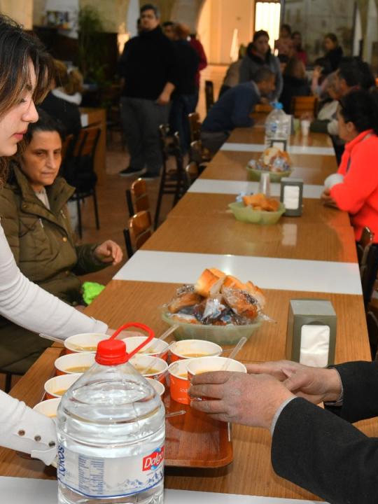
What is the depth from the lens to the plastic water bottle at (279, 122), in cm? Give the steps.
Opposite edges: (278, 102), (278, 140)
Actual size across the line of sight ~ 31.0 cm
Apparent size = 140 - 102 = 38 px
Focal length ~ 770 px
Depth = focal length * actual size / apparent size = 770 * 31.0 / 38 = 628.2 cm
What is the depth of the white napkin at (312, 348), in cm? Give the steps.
Opposite edges: (314, 325), (315, 367)
Actual size across the line of sight ~ 9.9 cm
Apparent size = sqrt((315 - 314)**2 + (367 - 325)**2) = 42 px
Depth = focal length * actual size / apparent size = 770 * 9.9 / 42 = 181.5 cm
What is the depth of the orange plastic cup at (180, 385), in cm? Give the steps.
Opposite edges: (178, 360), (179, 403)
Actual size across the line of sight ~ 8.8 cm
Apparent size = sqrt((179 - 178)**2 + (403 - 360)**2) = 43 px
Depth = focal length * actual size / apparent size = 770 * 8.8 / 43 = 157.6 cm
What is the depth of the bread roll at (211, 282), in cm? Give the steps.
Opposite edges: (218, 269), (202, 296)
Actual size across the line of sight ~ 8.4 cm
Apparent size = sqrt((218 - 202)**2 + (296 - 269)**2) = 31 px
Depth = focal length * actual size / apparent size = 770 * 8.4 / 31 = 208.6 cm
